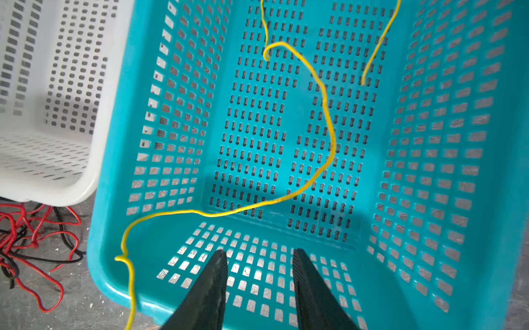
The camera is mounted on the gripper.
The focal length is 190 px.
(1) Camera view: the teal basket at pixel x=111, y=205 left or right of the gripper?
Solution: left
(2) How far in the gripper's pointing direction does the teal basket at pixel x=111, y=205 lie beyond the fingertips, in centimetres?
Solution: 4.4
